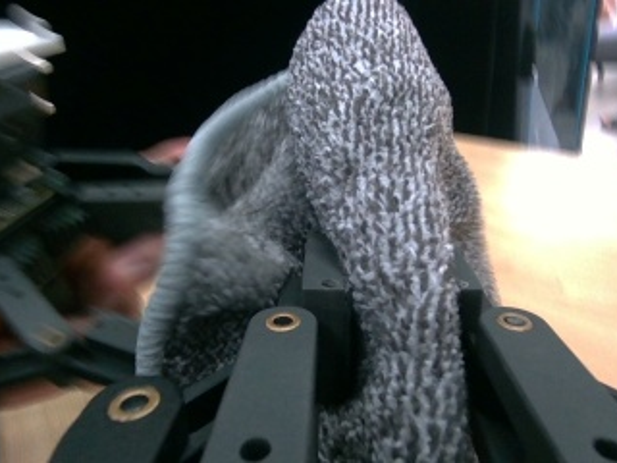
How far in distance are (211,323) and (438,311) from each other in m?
0.052

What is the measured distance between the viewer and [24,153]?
17.1 cm

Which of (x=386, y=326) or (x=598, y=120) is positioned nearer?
(x=386, y=326)

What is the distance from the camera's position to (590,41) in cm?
159.7

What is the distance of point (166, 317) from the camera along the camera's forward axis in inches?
3.71

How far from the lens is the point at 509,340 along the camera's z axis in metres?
0.066

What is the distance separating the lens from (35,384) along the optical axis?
0.400 feet

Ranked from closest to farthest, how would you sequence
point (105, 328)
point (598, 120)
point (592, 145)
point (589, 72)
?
point (105, 328) → point (589, 72) → point (592, 145) → point (598, 120)

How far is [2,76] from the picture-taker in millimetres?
152

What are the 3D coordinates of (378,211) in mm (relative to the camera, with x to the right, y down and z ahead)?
(14, -4, 79)

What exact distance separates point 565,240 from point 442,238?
0.331m

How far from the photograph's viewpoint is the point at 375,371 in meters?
0.075

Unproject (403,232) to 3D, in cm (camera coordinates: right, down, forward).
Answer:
(1.8, 0.0, 7.7)

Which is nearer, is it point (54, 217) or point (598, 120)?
point (54, 217)

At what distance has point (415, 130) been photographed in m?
0.083

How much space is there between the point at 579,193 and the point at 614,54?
9.347 feet

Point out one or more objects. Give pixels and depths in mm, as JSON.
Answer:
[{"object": "grey cloth", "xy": [371, 193], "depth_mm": 80}]

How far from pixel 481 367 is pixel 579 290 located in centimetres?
27.5
